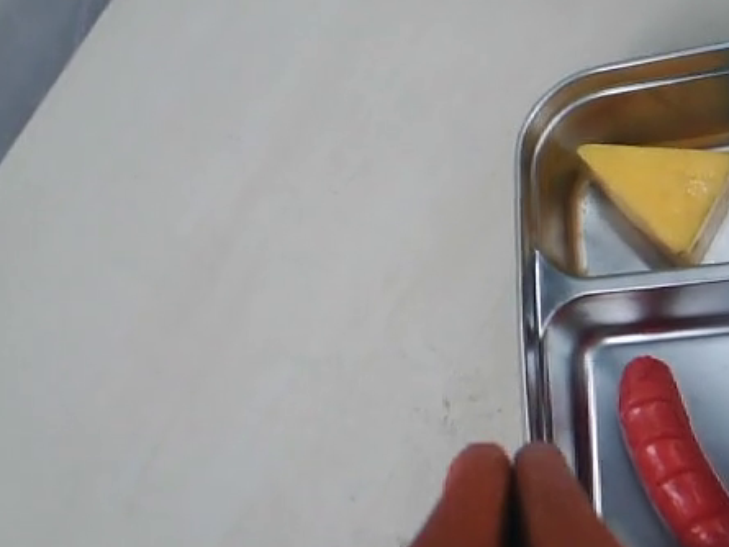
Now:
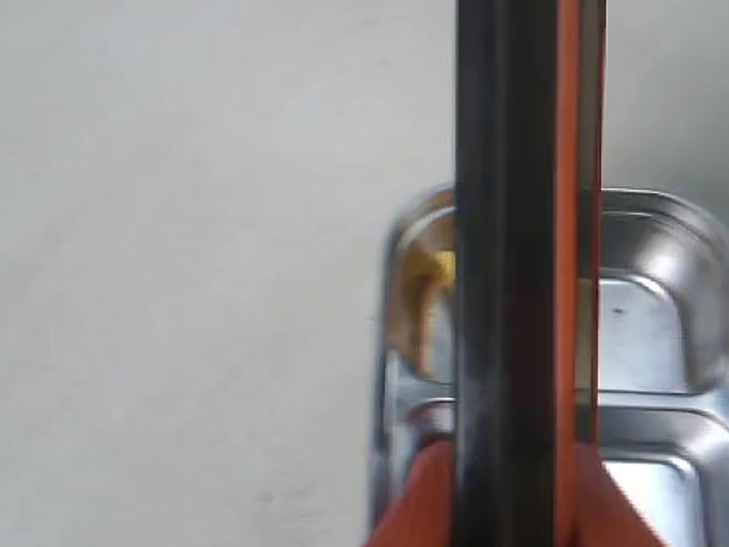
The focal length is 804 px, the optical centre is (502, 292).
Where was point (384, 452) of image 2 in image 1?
[538, 352]
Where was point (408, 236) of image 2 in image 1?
[544, 137]
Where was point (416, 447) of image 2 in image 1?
[578, 342]
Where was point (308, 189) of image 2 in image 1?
[454, 104]
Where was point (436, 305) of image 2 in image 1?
[585, 200]
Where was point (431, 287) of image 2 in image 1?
[579, 183]
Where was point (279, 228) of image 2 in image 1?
[433, 148]
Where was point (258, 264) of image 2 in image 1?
[419, 185]
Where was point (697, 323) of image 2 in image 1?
out of view
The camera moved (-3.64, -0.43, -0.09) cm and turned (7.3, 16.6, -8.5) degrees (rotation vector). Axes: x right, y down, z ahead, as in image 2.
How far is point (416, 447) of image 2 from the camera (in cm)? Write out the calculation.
Same point in image 1: (578, 342)
Lens distortion: small
With the camera's turn undone = (578, 342) rotated by (-7.3, -16.6, 8.5) degrees = (326, 442)
Parallax in x = 326 - 416 = -90 px
Pixels from centre = 326 - 502 = -176 px
Depth = (focal length * move right - pixels from centre * move ahead) / parallax = (804 * (-3.64) - (-176) * (-0.09)) / (-90) = (-2926.56 - 15.84) / (-90) = -2942.4 / (-90) = 32.7 cm
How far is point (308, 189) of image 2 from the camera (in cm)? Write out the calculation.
Same point in image 1: (454, 104)
Lens distortion: small
With the camera's turn undone = (454, 104) rotated by (-7.3, -16.6, 8.5) degrees = (236, 179)
Parallax in x = 236 - 308 = -72 px
Pixels from centre = 236 - 502 = -266 px
Depth = (focal length * move right - pixels from centre * move ahead) / parallax = (804 * (-3.64) - (-266) * (-0.09)) / (-72) = (-2926.56 - 23.94) / (-72) = -2950.5 / (-72) = 41.0 cm
